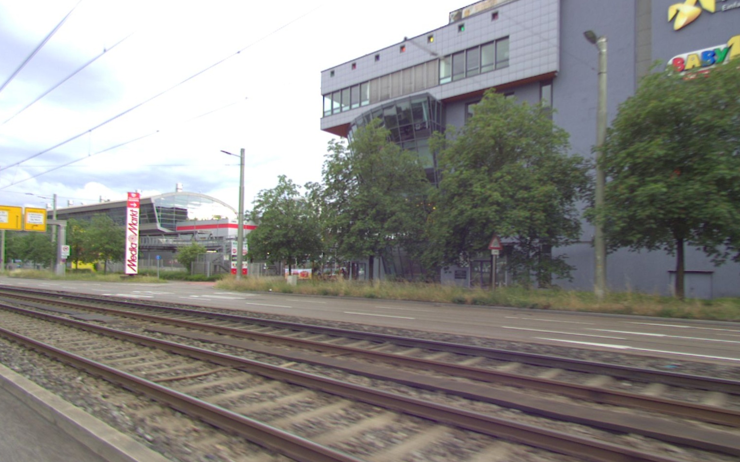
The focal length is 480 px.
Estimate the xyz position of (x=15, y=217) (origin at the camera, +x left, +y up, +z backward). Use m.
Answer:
(42.26, 1.50, -59.92)

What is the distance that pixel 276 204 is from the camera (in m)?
35.8

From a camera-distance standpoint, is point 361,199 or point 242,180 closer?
point 361,199

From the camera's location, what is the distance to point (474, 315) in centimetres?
1763

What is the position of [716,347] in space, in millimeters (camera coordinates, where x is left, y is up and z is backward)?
(-6668, -2174, -8929)

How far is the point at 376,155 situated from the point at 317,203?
4.74 metres

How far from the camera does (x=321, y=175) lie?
3141 cm

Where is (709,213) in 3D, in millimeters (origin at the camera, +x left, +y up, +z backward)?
(-11252, 567, -15502)

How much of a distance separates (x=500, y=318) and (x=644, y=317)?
15.9ft

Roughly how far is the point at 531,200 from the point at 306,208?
67.3ft

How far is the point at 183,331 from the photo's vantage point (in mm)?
11462

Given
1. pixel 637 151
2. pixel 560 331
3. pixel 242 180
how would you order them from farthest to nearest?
pixel 242 180 → pixel 637 151 → pixel 560 331

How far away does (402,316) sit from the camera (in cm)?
1613

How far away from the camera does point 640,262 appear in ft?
97.4

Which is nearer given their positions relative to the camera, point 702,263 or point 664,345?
point 664,345

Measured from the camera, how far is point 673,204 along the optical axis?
53.8ft

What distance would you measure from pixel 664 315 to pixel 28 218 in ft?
225

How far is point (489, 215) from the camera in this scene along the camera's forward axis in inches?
813

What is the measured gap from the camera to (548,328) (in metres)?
12.6

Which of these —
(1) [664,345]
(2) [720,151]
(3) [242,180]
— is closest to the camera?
(1) [664,345]

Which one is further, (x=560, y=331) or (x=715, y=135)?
(x=715, y=135)

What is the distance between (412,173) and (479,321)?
1712cm

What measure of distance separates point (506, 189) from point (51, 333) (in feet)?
56.1
